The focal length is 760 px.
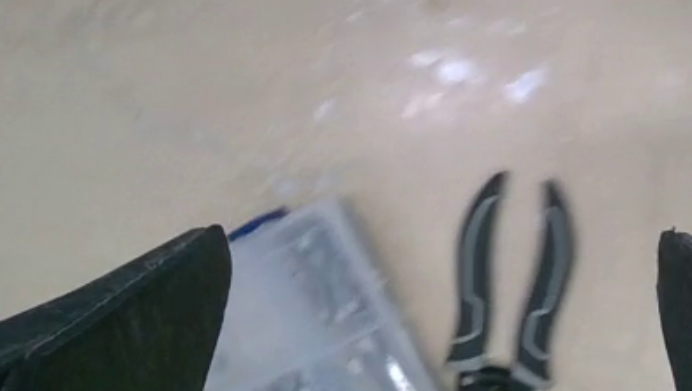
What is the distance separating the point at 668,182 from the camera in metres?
0.35

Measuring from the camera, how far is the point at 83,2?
1.481 ft

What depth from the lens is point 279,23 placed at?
0.41 m

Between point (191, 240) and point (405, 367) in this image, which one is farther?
point (405, 367)

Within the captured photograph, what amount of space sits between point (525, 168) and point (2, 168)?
0.31 metres

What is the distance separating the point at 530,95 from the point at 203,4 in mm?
187

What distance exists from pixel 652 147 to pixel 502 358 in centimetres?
13.3

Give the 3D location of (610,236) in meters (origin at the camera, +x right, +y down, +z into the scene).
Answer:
(0.132, 0.021, 0.368)

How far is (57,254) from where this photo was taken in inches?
18.84

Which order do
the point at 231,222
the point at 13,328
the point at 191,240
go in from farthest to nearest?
the point at 231,222
the point at 191,240
the point at 13,328

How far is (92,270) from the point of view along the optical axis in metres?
0.47

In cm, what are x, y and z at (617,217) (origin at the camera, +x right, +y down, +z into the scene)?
(13.5, 1.2, 36.6)

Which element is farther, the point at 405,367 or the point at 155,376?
the point at 405,367

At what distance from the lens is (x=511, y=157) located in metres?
0.38

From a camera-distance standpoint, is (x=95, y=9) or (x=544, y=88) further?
(x=95, y=9)

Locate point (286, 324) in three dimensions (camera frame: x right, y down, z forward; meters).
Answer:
(-0.028, 0.066, 0.410)

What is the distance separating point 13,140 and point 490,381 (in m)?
0.31

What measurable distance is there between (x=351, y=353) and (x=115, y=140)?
182mm

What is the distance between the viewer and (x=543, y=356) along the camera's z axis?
0.38 metres

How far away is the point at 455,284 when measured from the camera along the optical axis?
399 millimetres

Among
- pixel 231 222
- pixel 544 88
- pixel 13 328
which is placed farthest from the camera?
pixel 231 222

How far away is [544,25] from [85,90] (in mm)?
263

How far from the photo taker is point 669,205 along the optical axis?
35.6 centimetres
